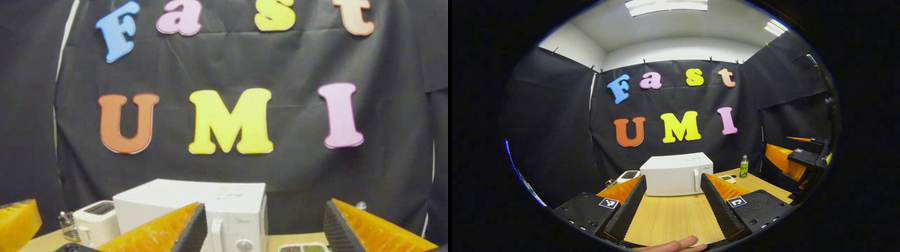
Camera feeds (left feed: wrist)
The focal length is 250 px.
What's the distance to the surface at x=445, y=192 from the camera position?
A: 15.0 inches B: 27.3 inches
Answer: B
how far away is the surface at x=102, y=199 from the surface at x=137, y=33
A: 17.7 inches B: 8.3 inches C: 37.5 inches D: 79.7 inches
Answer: C
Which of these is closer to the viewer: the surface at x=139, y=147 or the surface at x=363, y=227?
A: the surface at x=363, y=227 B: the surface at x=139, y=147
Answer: A
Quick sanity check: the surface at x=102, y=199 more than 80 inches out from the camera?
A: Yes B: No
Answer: B
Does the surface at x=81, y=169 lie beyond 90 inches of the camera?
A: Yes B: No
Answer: B
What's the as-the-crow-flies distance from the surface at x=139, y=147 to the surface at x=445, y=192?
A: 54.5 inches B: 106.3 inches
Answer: A
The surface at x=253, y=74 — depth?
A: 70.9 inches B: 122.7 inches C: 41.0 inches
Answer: C
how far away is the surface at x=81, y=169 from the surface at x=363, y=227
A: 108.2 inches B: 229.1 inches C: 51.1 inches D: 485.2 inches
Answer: C
